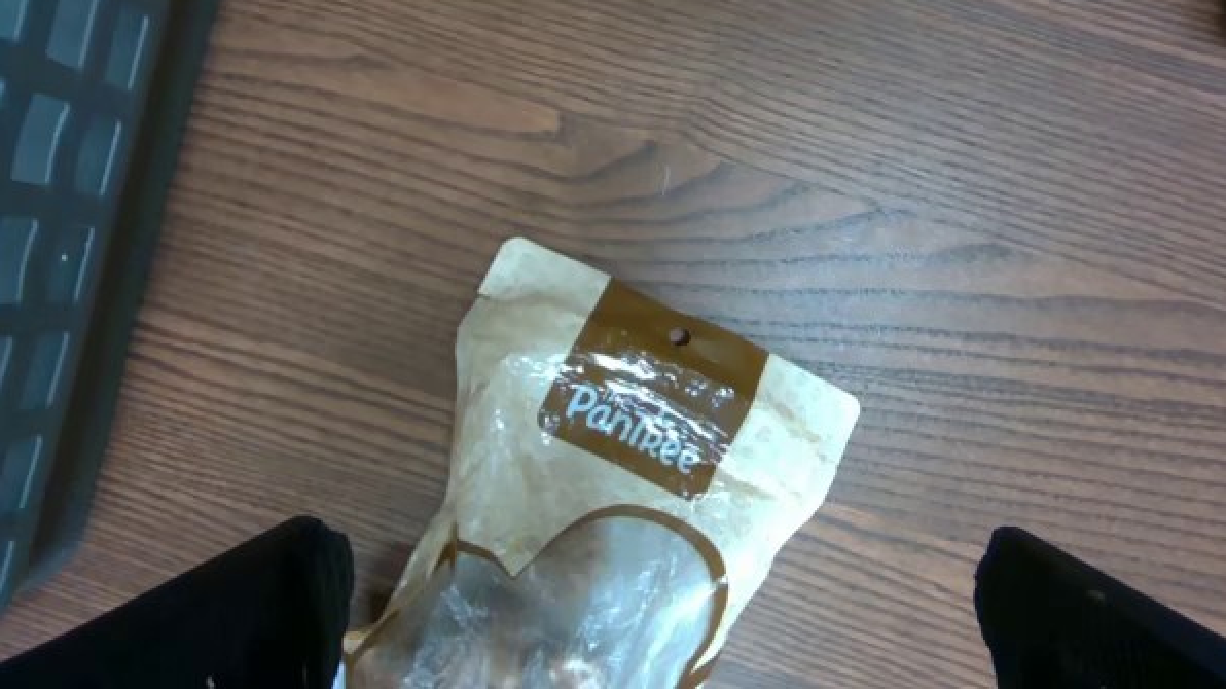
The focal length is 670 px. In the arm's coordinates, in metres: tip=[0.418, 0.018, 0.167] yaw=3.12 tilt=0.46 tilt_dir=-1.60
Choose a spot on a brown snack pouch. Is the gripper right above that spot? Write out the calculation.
Brown snack pouch: at (651, 439)
Spot straight below the gripper: (652, 414)
Error right in the image ≈ -0.001 m
Error up in the image ≈ -0.009 m
Image right, in the arm's axes = (cos(yaw), sin(yaw)) = (cos(3.12), sin(3.12)) = (-1.000, 0.022)
Image up, in the arm's axes = (-sin(yaw), cos(yaw)) = (-0.022, -1.000)
Move = error right × image right + error up × image up = -0.001 × (-1.000, 0.022) + (-0.009) × (-0.022, -1.000) = (0.001, 0.009) m
New position = tip + move = (0.418, 0.018) + (0.001, 0.009) = (0.419, 0.027) m
Length of the move = √(0.001² + 0.009²) = 0.009 m
Lined up (within 0.02 m)? 0.009 < 0.02, so yes
